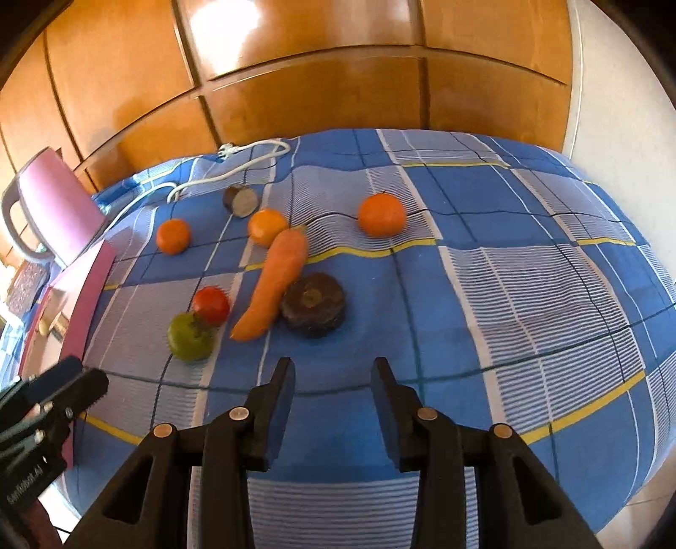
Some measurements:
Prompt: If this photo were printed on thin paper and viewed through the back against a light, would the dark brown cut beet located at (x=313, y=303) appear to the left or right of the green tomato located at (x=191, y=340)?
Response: left

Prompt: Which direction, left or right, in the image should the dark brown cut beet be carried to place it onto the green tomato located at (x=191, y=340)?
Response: left

